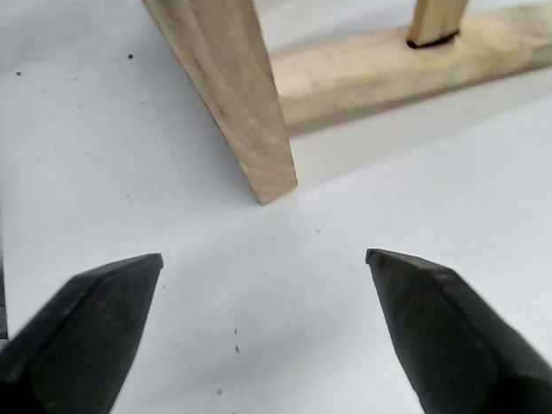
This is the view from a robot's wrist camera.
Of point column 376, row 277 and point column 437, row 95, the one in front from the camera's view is point column 376, row 277.
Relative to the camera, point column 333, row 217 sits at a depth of 14.2 cm.
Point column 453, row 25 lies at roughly 14.7 cm from the camera.
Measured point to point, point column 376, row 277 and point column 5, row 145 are 25.4 cm apart.
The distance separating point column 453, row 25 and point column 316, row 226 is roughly 12.6 cm.
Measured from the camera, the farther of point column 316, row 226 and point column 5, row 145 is point column 5, row 145.
